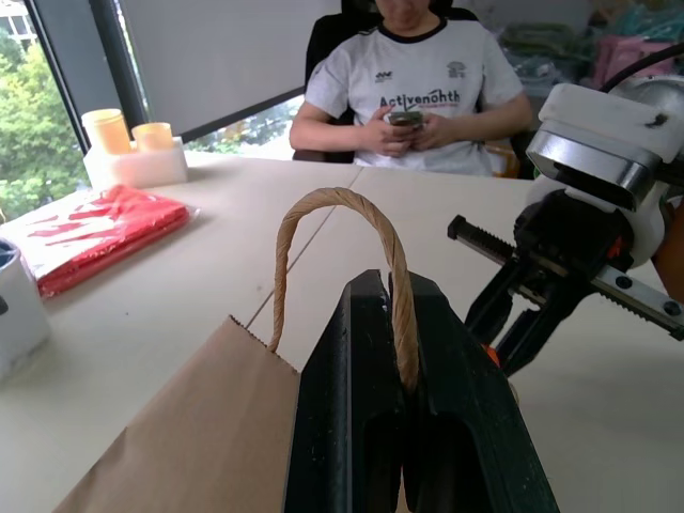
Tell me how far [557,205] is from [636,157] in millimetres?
53

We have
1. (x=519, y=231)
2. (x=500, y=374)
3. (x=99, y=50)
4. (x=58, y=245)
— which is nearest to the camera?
(x=500, y=374)

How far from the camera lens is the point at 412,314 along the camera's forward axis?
2.68 inches

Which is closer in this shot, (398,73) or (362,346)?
(362,346)

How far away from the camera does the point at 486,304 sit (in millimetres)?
210

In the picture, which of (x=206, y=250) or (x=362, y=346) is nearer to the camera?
(x=362, y=346)

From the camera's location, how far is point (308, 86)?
1.149 meters

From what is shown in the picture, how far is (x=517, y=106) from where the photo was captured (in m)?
1.092

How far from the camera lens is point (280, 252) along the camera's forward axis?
0.110 meters

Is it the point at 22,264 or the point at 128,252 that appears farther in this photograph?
the point at 128,252

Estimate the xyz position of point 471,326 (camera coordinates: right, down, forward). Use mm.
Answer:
(66, 33, 210)

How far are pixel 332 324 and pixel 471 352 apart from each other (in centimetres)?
2.4

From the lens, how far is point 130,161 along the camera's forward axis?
64.9 centimetres

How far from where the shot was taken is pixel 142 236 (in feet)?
1.700

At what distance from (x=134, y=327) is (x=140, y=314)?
0.020 metres

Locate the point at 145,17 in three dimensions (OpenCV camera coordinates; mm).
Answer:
(-428, -538, 925)

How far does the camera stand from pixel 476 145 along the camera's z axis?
1080mm

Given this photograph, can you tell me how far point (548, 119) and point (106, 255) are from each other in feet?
1.552

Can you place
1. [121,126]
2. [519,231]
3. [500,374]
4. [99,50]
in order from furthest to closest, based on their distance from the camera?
[99,50] → [121,126] → [519,231] → [500,374]

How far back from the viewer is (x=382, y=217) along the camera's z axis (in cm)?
7.9

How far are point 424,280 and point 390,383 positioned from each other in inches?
1.10

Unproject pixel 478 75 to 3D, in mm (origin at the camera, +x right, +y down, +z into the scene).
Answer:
(354, -470, 1065)

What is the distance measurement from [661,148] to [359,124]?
106.4 cm
